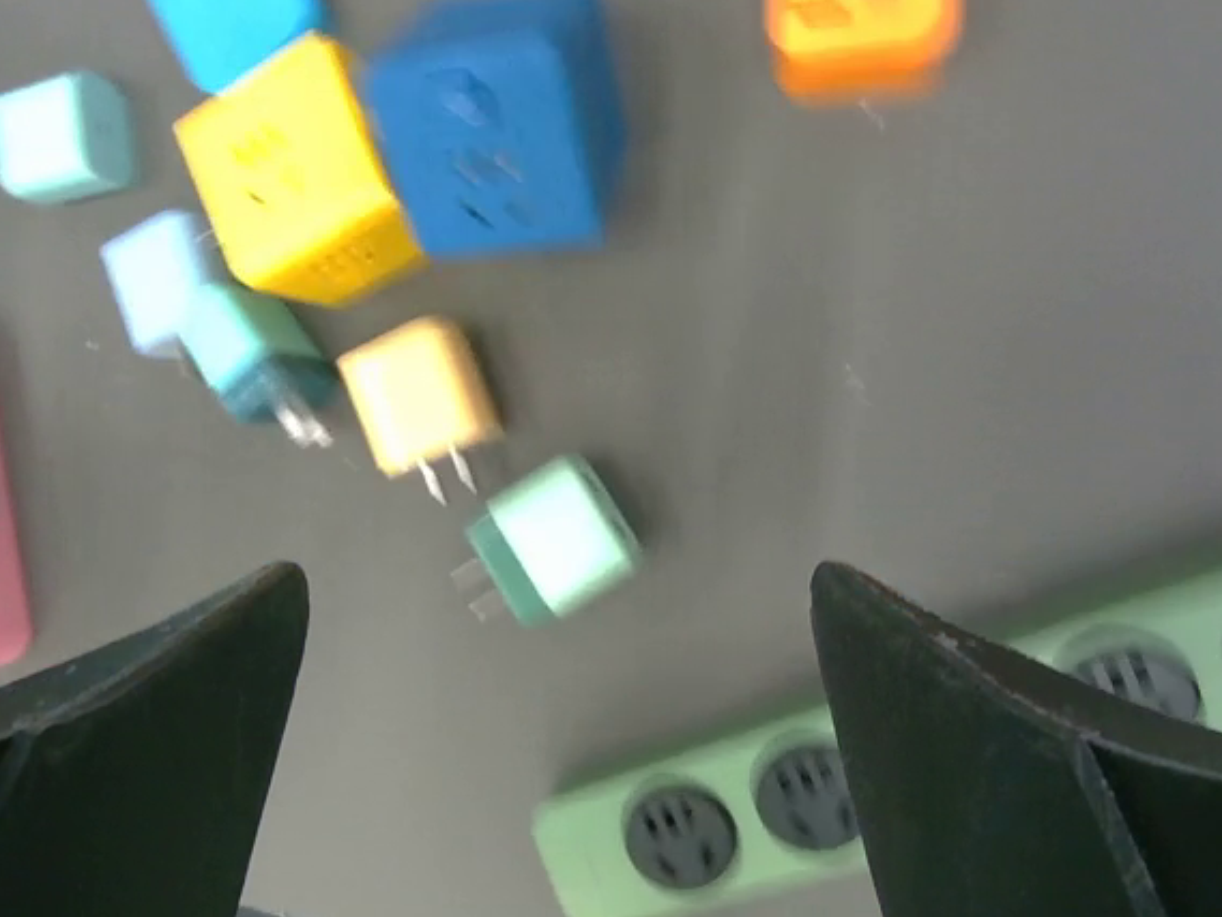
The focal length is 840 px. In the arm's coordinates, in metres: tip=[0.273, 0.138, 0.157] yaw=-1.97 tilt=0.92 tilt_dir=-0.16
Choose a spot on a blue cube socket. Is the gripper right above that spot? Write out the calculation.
Blue cube socket: at (497, 104)
Where the gripper would land: (686, 529)
Error right in the picture ~ -0.040 m
Error up in the picture ~ 0.119 m
Picture right, in the arm's axes = (cos(yaw), sin(yaw)) = (cos(-1.97), sin(-1.97)) = (-0.389, -0.921)
Picture up, in the arm's axes = (-sin(yaw), cos(yaw)) = (0.921, -0.389)
Move = error right * picture right + error up * picture up = -0.040 * (-0.389, -0.921) + 0.119 * (0.921, -0.389) = (0.125, -0.009) m
Target = tip + move = (0.273, 0.138) + (0.125, -0.009) = (0.398, 0.129) m
Distance to move = sqrt(0.125**2 + (-0.009)**2) = 0.125 m
Lined up (within 0.02 m)? 0.125 >= 0.02, so no
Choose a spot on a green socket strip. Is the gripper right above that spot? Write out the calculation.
Green socket strip: at (739, 817)
Where the gripper would land: (686, 529)
Error right in the picture ~ 0.022 m
Error up in the picture ~ -0.087 m
Picture right, in the arm's axes = (cos(yaw), sin(yaw)) = (cos(-1.97), sin(-1.97)) = (-0.389, -0.921)
Picture up, in the arm's axes = (-sin(yaw), cos(yaw)) = (0.921, -0.389)
Move = error right * picture right + error up * picture up = 0.022 * (-0.389, -0.921) + (-0.087) * (0.921, -0.389) = (-0.089, 0.014) m
Target = tip + move = (0.273, 0.138) + (-0.089, 0.014) = (0.184, 0.152) m
Distance to move = sqrt((-0.089)**2 + 0.014**2) = 0.090 m
Lined up (within 0.02 m)? 0.090 >= 0.02, so no
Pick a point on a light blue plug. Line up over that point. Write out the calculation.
Light blue plug: at (56, 129)
Where the gripper would land: (686, 529)
Error right in the picture ~ -0.243 m
Error up in the picture ~ 0.151 m
Picture right, in the arm's axes = (cos(yaw), sin(yaw)) = (cos(-1.97), sin(-1.97)) = (-0.389, -0.921)
Picture up, in the arm's axes = (-sin(yaw), cos(yaw)) = (0.921, -0.389)
Move = error right * picture right + error up * picture up = -0.243 * (-0.389, -0.921) + 0.151 * (0.921, -0.389) = (0.234, 0.165) m
Target = tip + move = (0.273, 0.138) + (0.234, 0.165) = (0.507, 0.303) m
Distance to move = sqrt(0.234**2 + 0.165**2) = 0.286 m
Lined up before moving (within 0.02 m)? 0.286 >= 0.02, so no
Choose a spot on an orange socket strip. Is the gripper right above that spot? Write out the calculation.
Orange socket strip: at (864, 16)
Where the gripper would land: (686, 529)
Error right in the picture ~ 0.057 m
Error up in the picture ~ 0.151 m
Picture right, in the arm's axes = (cos(yaw), sin(yaw)) = (cos(-1.97), sin(-1.97)) = (-0.389, -0.921)
Picture up, in the arm's axes = (-sin(yaw), cos(yaw)) = (0.921, -0.389)
Move = error right * picture right + error up * picture up = 0.057 * (-0.389, -0.921) + 0.151 * (0.921, -0.389) = (0.117, -0.111) m
Target = tip + move = (0.273, 0.138) + (0.117, -0.111) = (0.390, 0.027) m
Distance to move = sqrt(0.117**2 + (-0.111)**2) = 0.161 m
Lined up (within 0.02 m)? 0.161 >= 0.02, so no
